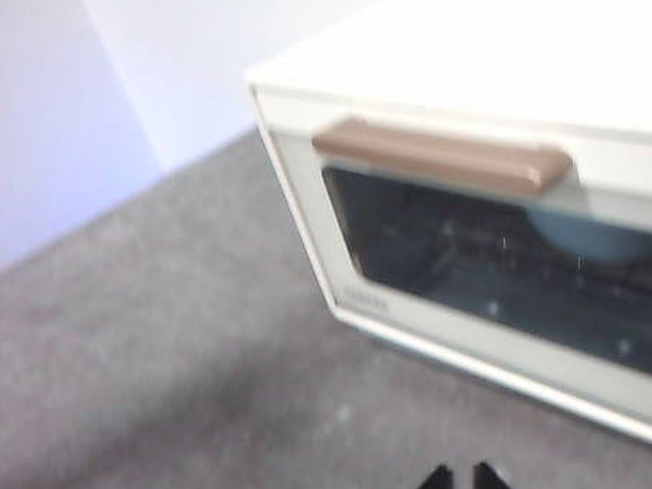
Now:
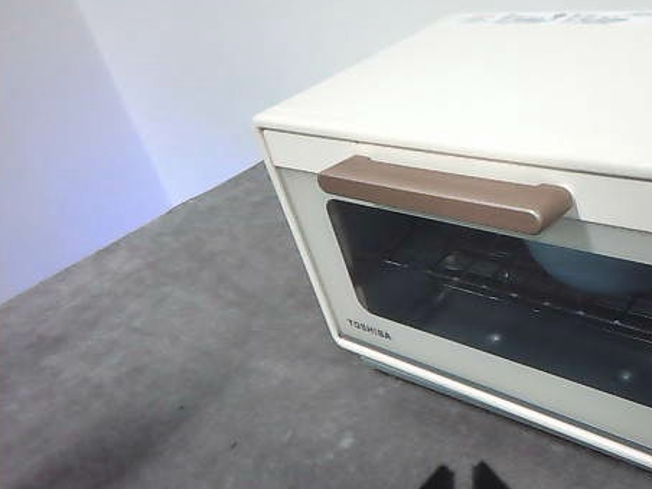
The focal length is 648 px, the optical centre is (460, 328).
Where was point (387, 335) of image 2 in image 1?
[383, 306]
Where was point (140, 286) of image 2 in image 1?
[135, 257]
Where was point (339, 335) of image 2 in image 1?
[336, 306]
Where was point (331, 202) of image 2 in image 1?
[326, 167]
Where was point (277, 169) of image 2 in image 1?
[270, 132]
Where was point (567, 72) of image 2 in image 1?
[568, 33]
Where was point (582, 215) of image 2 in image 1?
[582, 180]
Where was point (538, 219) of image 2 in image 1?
[538, 184]
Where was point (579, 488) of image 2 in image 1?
[576, 459]
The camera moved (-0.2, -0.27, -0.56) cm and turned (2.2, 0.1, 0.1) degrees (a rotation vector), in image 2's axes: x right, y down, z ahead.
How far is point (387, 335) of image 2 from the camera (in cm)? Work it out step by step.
Same point in image 1: (383, 306)
Lens distortion: small
Corrected for the turn = (383, 306) rotated by (-2.2, -0.1, -0.1) degrees = (382, 331)
Shift in x = 382 − 387 = -5 px, too small to triangulate
Depth by eye ≈ 44.7 cm
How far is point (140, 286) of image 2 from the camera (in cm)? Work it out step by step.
Same point in image 1: (135, 257)
Lens distortion: small
Corrected for the turn = (135, 257) rotated by (-2.2, -0.1, -0.1) degrees = (135, 283)
Shift in x = 135 − 140 = -5 px, too small to triangulate
Depth by eye ≈ 67.7 cm
